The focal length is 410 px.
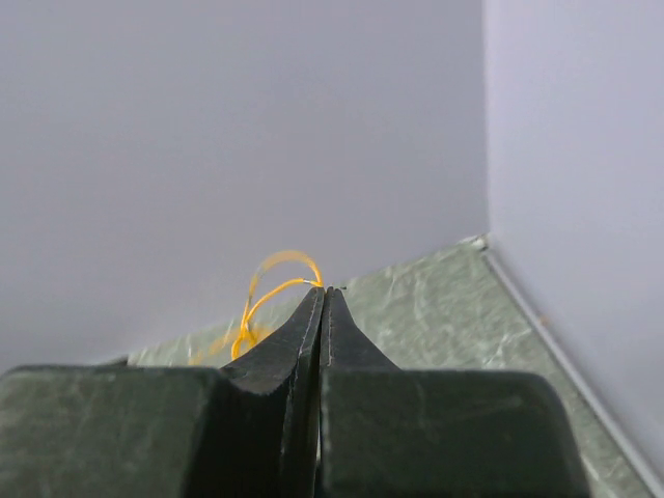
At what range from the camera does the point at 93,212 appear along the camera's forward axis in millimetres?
607

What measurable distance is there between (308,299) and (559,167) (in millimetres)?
457

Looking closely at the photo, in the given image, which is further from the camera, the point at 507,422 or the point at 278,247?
the point at 278,247

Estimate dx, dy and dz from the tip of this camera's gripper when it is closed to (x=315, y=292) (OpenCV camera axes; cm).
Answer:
(-0.3, -0.3, -1.0)

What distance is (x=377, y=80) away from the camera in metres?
0.56

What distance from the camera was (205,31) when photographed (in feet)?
1.62

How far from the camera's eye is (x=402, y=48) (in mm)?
545

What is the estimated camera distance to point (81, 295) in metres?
0.69

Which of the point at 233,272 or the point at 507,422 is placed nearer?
the point at 507,422

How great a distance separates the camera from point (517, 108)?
1.750 ft

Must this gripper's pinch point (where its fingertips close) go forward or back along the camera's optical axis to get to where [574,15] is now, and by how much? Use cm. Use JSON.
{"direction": "forward", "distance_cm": 23.2}

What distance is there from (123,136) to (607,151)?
57.9 cm

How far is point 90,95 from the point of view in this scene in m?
0.51

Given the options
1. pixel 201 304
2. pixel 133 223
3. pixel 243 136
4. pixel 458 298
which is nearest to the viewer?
pixel 243 136

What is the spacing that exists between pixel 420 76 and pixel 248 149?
0.875ft

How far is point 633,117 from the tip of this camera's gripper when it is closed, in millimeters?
354

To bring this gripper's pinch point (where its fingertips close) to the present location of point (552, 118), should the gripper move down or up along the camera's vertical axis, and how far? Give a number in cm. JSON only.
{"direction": "up", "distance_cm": 16.6}

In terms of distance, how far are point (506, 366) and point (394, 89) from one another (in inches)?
16.72

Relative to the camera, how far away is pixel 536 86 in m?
0.47

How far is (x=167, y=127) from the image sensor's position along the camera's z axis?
55.3 centimetres

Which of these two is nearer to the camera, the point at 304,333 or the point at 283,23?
the point at 304,333

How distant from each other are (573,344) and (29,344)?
3.008 feet

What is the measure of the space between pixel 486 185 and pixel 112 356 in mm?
776

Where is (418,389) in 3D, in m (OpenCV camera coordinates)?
(0.006, 0.011, 0.033)

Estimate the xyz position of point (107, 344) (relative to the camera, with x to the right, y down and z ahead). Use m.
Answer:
(-0.445, 0.188, 0.775)

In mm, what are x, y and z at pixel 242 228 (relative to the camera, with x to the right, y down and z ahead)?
(-160, -30, 672)

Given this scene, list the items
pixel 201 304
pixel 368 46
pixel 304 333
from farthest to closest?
pixel 201 304 → pixel 368 46 → pixel 304 333
